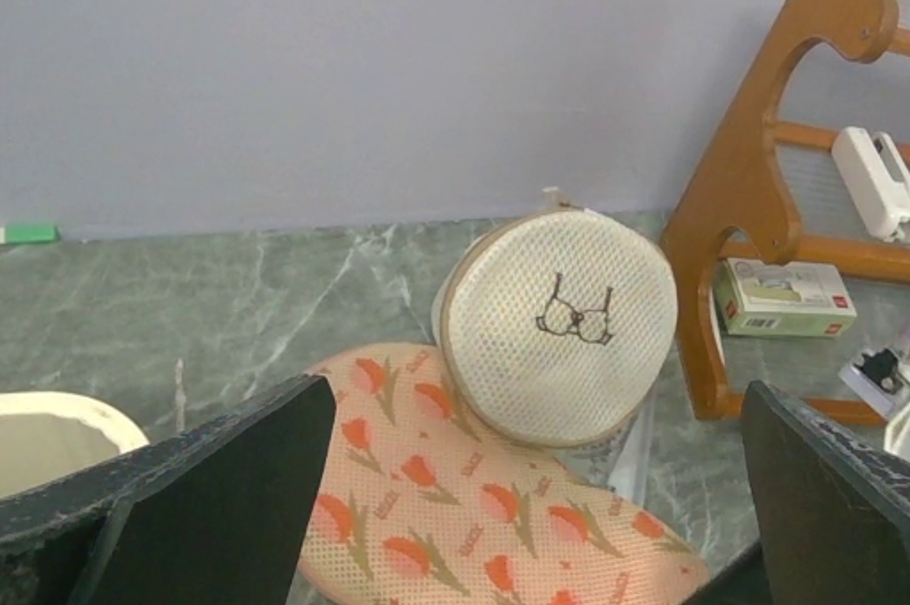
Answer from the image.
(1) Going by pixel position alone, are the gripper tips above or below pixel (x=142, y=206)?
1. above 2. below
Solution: 2. below
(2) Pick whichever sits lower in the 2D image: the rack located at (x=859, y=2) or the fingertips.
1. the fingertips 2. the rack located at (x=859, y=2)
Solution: 1. the fingertips
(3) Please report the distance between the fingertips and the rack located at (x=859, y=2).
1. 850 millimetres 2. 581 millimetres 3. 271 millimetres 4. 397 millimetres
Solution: 4. 397 millimetres
